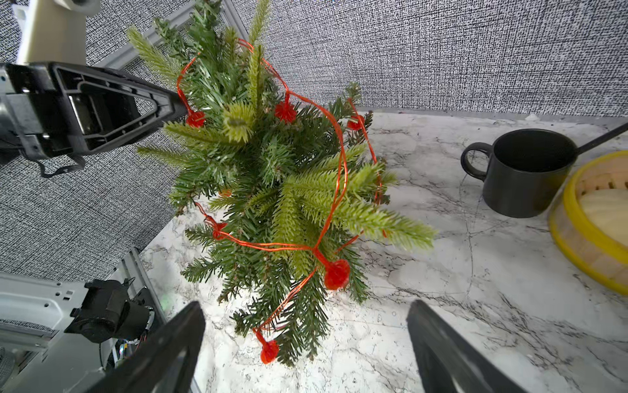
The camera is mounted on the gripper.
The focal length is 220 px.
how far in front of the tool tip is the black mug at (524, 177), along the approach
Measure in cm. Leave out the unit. 20.1
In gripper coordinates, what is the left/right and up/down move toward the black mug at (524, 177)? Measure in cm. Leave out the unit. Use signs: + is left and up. [-28.0, -2.5]
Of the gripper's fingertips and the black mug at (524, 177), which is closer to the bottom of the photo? the gripper's fingertips
